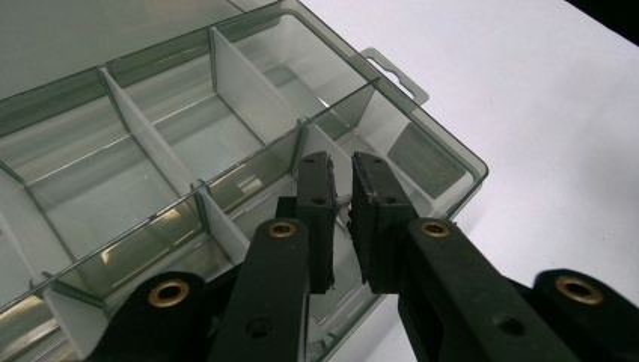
Question: From where this photo was taken, how far away is the point at (x=353, y=288)? Tell me briefly.
Answer: Estimated at 14.3 centimetres.

Question: From where this photo was taken, how far away is the point at (x=189, y=88)? Tell me briefly.
Answer: Estimated at 17.1 centimetres.

Question: From where this photo was taken, how far away is the point at (x=425, y=97)? Tell me briefly.
Answer: Estimated at 16.3 centimetres.

Question: From where this photo was taken, how far away is the point at (x=154, y=287)? Tell me briefly.
Answer: Estimated at 6.1 centimetres.

Question: From where this photo was taken, how far away is the point at (x=234, y=58)? Tell me briefly.
Answer: Estimated at 14.2 centimetres.

Question: From where this photo was taken, how far away is the point at (x=68, y=303)? Tell me briefly.
Answer: Estimated at 9.3 centimetres.

Question: From where this photo was taken, how far away is the point at (x=342, y=64)? Tell me briefly.
Answer: Maybe 16.3 centimetres.

Question: For the log: distance between the point at (x=68, y=303) and the point at (x=353, y=288)? Tell me briefly.
Answer: I get 10.1 centimetres.

